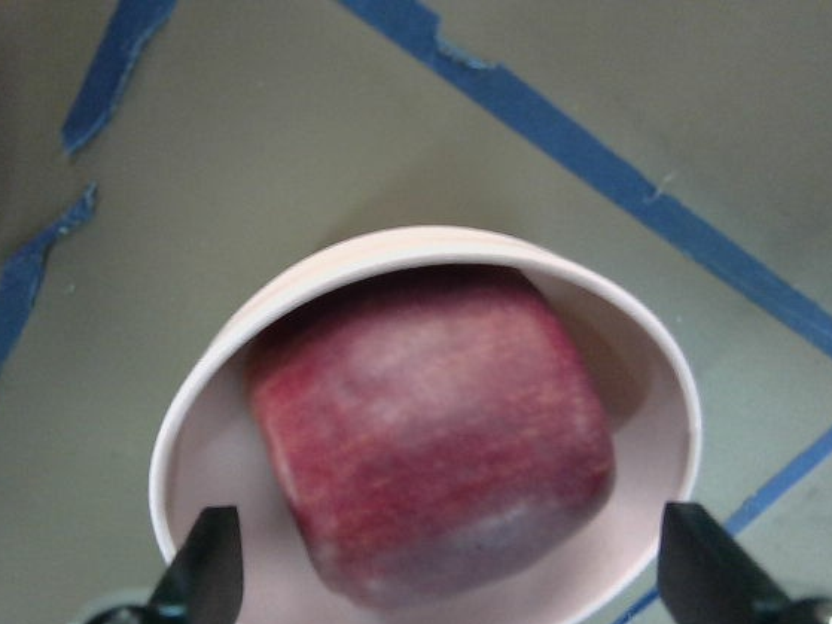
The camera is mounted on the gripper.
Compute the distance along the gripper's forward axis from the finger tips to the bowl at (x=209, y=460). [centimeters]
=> 1.1cm
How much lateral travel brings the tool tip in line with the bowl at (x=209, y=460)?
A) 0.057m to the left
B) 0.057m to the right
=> A) 0.057m to the left
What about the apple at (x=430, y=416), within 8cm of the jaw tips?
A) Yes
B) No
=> A) Yes
